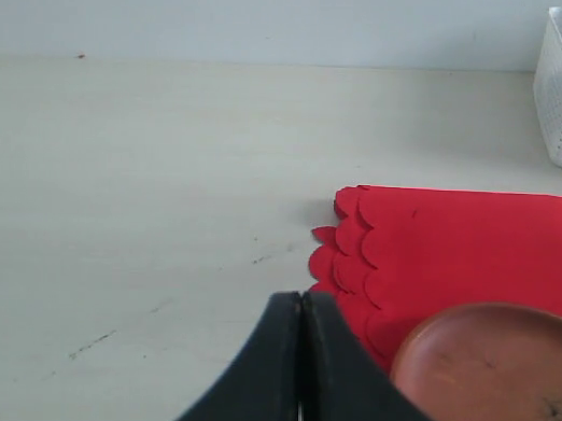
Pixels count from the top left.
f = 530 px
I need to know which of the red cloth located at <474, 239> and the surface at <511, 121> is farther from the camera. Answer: surface at <511, 121>
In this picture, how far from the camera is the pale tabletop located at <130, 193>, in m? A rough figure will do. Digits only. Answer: 0.43
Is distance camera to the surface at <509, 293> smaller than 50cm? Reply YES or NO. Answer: YES
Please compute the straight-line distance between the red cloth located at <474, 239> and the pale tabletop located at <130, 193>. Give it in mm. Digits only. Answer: 267
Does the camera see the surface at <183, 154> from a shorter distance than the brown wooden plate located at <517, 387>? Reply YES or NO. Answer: NO
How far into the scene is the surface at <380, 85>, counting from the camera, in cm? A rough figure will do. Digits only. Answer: 59
